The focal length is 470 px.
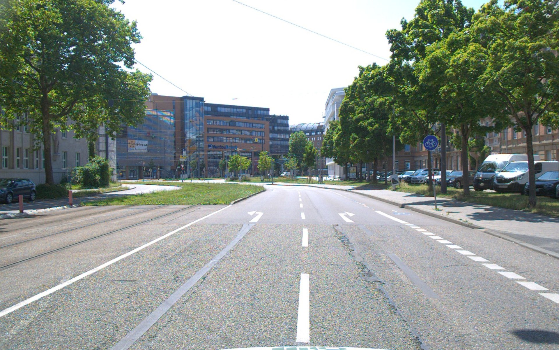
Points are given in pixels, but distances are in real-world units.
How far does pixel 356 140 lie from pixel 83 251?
40.2 m

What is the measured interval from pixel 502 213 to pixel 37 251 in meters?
14.2

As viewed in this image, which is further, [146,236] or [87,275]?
[146,236]

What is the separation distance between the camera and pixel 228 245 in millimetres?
9897

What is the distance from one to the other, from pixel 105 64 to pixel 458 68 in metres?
25.7

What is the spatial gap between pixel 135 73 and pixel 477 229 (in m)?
32.4

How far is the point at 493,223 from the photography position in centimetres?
1405

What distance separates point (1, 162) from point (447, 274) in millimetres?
45908

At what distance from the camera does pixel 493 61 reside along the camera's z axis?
56.7 ft

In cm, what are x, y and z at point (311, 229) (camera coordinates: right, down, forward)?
(74, 146, 1260)

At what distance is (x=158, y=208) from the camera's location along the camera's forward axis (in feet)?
67.4

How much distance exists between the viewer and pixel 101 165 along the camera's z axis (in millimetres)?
51645

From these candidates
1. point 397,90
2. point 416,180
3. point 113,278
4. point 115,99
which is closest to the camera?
point 113,278

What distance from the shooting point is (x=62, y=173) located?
5356 centimetres

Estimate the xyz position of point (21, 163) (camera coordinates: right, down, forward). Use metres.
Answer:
(-25.93, -0.83, 46.45)

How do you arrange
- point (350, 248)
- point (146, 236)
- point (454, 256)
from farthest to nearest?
point (146, 236) > point (350, 248) > point (454, 256)

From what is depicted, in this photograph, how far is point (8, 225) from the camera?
562 inches

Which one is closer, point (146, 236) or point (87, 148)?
point (146, 236)

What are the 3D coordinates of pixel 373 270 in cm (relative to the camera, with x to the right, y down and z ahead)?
(142, 149, 744)

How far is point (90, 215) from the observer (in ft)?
57.4

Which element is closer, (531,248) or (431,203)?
(531,248)

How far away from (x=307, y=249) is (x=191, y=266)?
2.53m

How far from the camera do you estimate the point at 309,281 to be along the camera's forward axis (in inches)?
259
